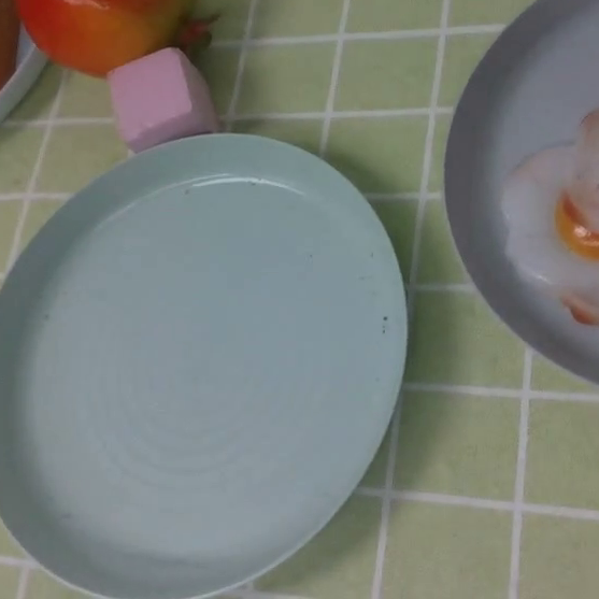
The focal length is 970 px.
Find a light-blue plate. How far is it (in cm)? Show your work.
Position in the image: (189, 374)
Opposite edges: (33, 556), (346, 180)
Size in the image = sqrt((346 - 33)^2 + (556 - 180)^2) = 489 px
Actual size ≈ 18.6 cm
Distance = focal length * actual size / size in the image = 970 * 18.6 / 489 = 36.9 cm
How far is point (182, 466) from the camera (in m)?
0.38
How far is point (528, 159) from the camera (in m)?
0.38
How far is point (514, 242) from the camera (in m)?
0.37
